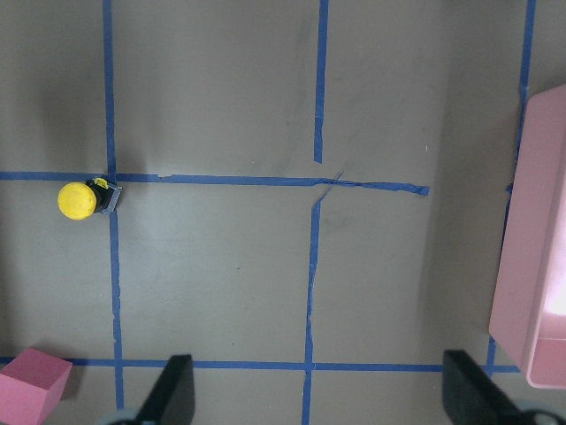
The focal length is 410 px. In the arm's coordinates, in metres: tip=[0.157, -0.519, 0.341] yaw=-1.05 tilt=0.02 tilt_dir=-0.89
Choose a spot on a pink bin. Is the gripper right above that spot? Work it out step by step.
Pink bin: pixel (527, 327)
Going straight down, the gripper lands at: (290, 234)
Gap right in the image ≈ 0.246 m
Gap up in the image ≈ -0.093 m
Image right, in the arm's axes = (cos(yaw), sin(yaw)) = (cos(-1.05), sin(-1.05)) = (0.498, -0.867)
Image up, in the arm's axes = (-sin(yaw), cos(yaw)) = (0.867, 0.498)
Move = gap right * image right + gap up * image up = 0.246 * (0.498, -0.867) + (-0.093) * (0.867, 0.498) = (0.042, -0.260) m
Goal = tip + move = (0.157, -0.519) + (0.042, -0.260) = (0.199, -0.779) m
Distance to move = sqrt(0.042^2 + (-0.260)^2) = 0.263 m
Lined up (within 0.02 m)? 0.263 >= 0.02, so no
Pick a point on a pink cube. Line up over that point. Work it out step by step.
Pink cube: pixel (34, 380)
Going straight down, the gripper lands at: (290, 234)
Gap right in the image ≈ -0.295 m
Gap up in the image ≈ -0.155 m
Image right, in the arm's axes = (cos(yaw), sin(yaw)) = (cos(-1.05), sin(-1.05)) = (0.498, -0.867)
Image up, in the arm's axes = (-sin(yaw), cos(yaw)) = (0.867, 0.498)
Move = gap right * image right + gap up * image up = -0.295 * (0.498, -0.867) + (-0.155) * (0.867, 0.498) = (-0.281, 0.179) m
Goal = tip + move = (0.157, -0.519) + (-0.281, 0.179) = (-0.124, -0.340) m
Distance to move = sqrt((-0.281)^2 + 0.179^2) = 0.333 m
Lined up already (within 0.02 m)? 0.333 >= 0.02, so no
